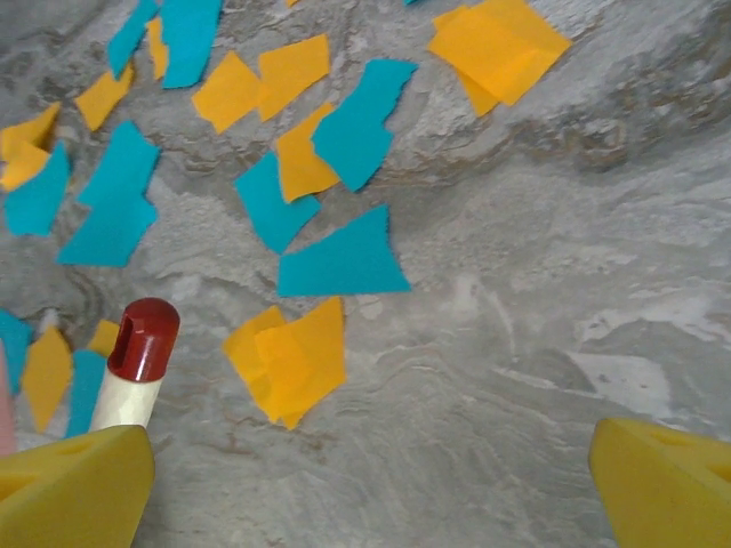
What's the depth of the spot at 408,477 in this frame?
Somewhere near 18.9 centimeters.
checking depth order, the spot at 639,160 or the spot at 352,91 nearer the camera?
Going with the spot at 639,160.
Camera-to-spot at 555,88 range?
Depth: 20.1 centimeters.
Report the depth value at the spot at 406,324.
Approximately 20.6 centimeters.
Who's farther from the camera here, the spot at 451,246 or the spot at 199,177?
The spot at 199,177 is the farther one.
